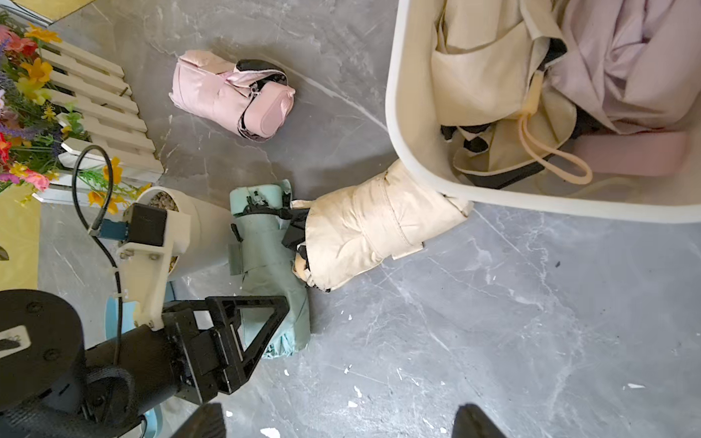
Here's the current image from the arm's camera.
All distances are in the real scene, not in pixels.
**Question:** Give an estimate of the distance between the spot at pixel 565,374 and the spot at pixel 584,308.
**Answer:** My estimate is 4.8 centimetres.

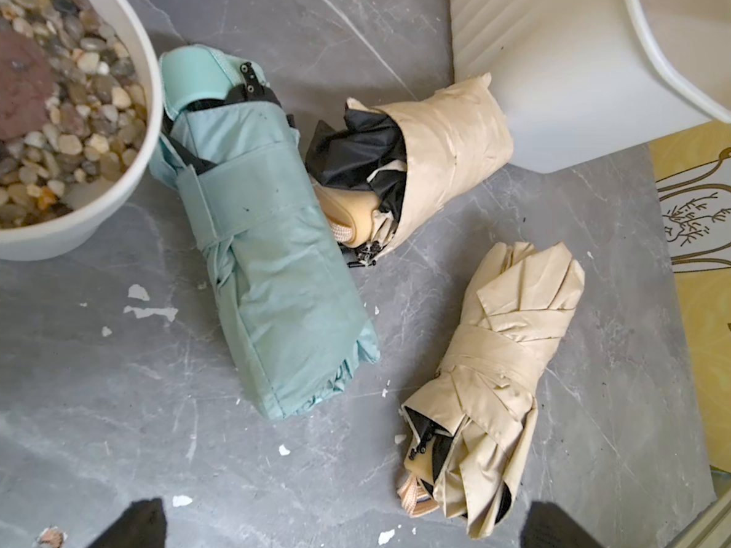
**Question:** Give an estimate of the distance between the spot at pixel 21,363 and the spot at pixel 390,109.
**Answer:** My estimate is 21.2 centimetres.

